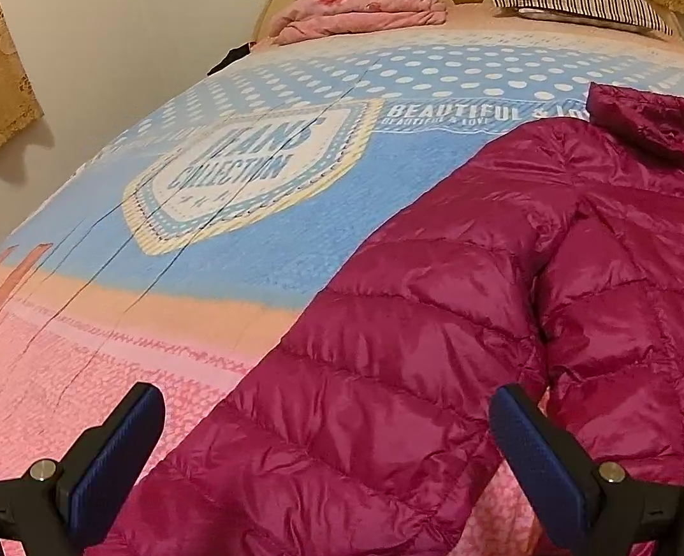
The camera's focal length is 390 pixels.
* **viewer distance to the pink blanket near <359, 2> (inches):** 39
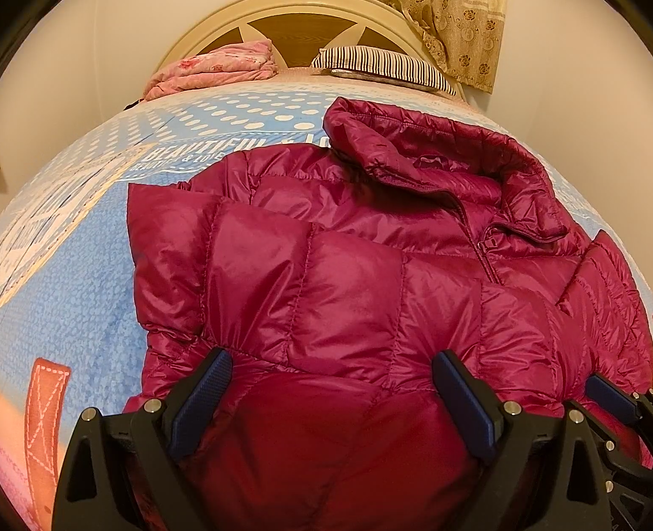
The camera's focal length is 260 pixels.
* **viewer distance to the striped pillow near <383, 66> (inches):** 34
